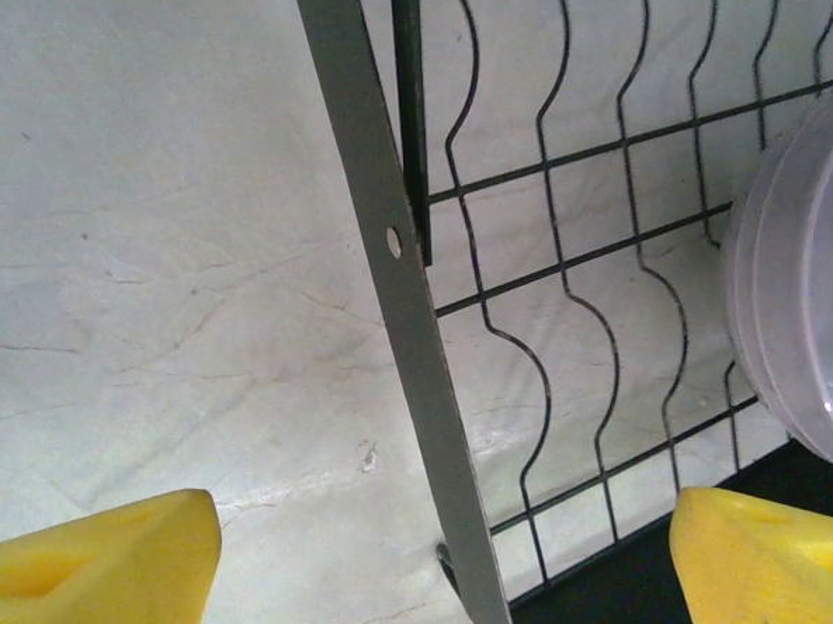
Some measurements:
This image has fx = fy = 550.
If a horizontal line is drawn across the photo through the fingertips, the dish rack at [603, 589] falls below it.
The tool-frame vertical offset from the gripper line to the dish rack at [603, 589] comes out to 12 cm down.
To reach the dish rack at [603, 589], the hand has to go right.
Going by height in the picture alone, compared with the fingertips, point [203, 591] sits lower.
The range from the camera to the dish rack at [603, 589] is 21 cm.
